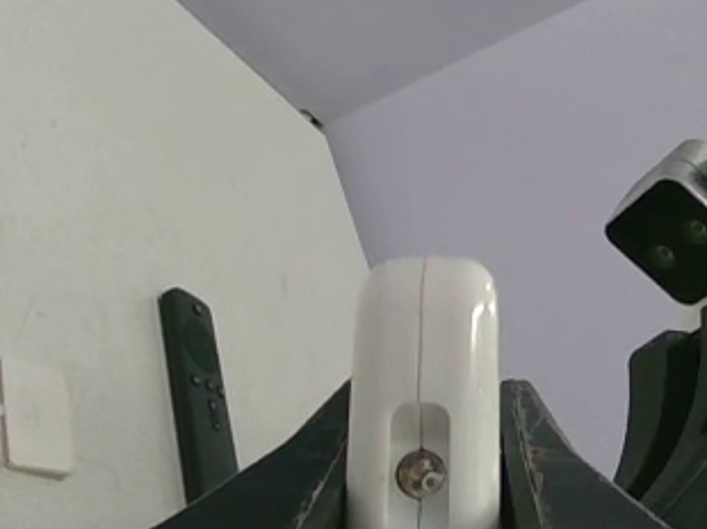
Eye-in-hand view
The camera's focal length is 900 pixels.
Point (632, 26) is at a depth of 943 mm.
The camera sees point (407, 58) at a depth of 982 mm.
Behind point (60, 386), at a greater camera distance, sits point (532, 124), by 546 mm.
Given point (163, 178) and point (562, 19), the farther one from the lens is point (562, 19).
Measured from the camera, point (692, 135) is 885 mm away.
